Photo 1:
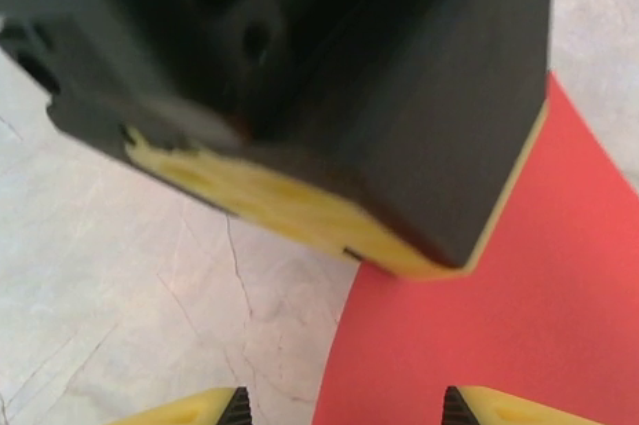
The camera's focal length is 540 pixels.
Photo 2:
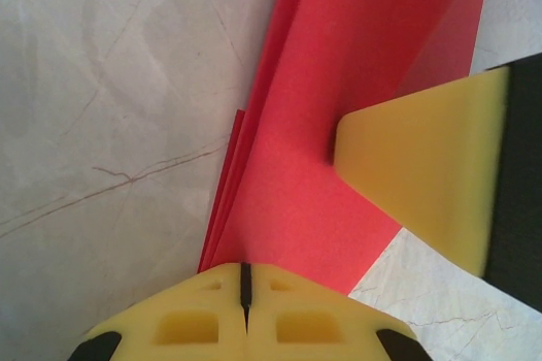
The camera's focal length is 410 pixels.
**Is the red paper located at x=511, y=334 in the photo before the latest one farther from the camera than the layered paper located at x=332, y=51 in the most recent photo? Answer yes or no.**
yes

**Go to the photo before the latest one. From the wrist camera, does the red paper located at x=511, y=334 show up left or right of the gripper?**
right

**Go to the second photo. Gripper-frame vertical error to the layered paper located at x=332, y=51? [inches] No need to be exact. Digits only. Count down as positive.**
-2

